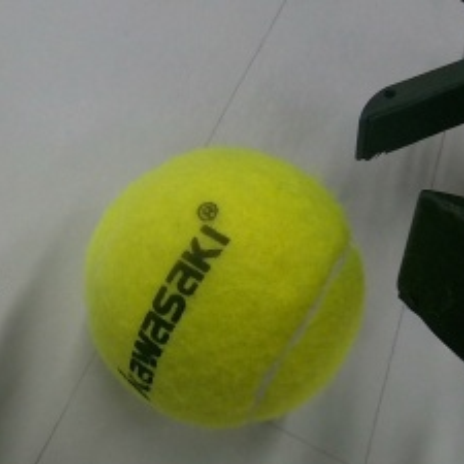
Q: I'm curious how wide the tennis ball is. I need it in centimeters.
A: 5.9
